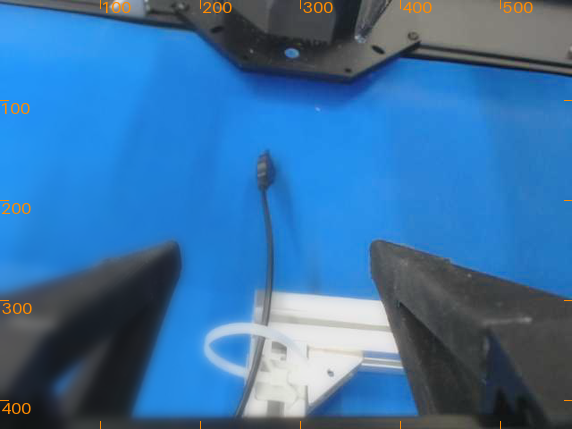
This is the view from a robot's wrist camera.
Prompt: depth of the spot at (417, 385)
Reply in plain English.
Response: The picture puts the spot at (417, 385) at a depth of 0.123m.

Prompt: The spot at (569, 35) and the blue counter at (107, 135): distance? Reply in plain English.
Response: The distance from the spot at (569, 35) to the blue counter at (107, 135) is 0.423m.

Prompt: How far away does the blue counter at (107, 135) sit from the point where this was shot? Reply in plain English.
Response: The blue counter at (107, 135) lies at roughly 0.403m from the camera.

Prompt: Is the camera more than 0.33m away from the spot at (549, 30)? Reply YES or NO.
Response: YES

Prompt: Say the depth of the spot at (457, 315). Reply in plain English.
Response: The z-distance from the camera to the spot at (457, 315) is 0.099m.

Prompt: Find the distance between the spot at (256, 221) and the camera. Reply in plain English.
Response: From the viewpoint of this photo, the spot at (256, 221) is 0.371m away.

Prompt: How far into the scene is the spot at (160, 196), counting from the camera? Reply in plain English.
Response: In camera coordinates, the spot at (160, 196) has a depth of 0.375m.

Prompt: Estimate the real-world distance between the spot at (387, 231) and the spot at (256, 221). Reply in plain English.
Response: Taking depth into account, the spot at (387, 231) and the spot at (256, 221) are 0.085m apart.

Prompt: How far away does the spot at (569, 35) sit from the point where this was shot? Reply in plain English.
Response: Looking through the camera, the spot at (569, 35) is about 0.534m away.

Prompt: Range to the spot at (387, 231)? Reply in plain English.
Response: The spot at (387, 231) sits 0.376m from the camera.

